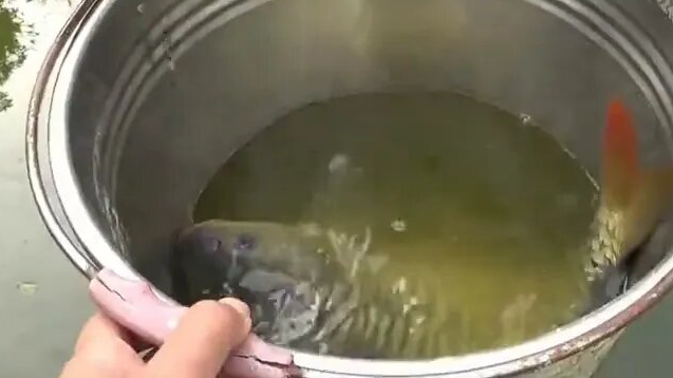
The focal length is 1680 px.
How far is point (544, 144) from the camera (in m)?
0.984
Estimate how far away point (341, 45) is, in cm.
97.7
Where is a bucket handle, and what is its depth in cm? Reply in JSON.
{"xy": [107, 282], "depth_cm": 71.5}
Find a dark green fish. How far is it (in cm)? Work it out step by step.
Location: (416, 276)
Edges: (176, 296), (652, 230)
Apparent span = √((652 − 176)² + (296 − 230)²) = 481 px
Physical span ≈ 25.2 cm
Distance from the camera = focal length × physical span / apparent span = 1680 × 25.2 / 481 = 88.0 cm
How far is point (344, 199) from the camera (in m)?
0.978
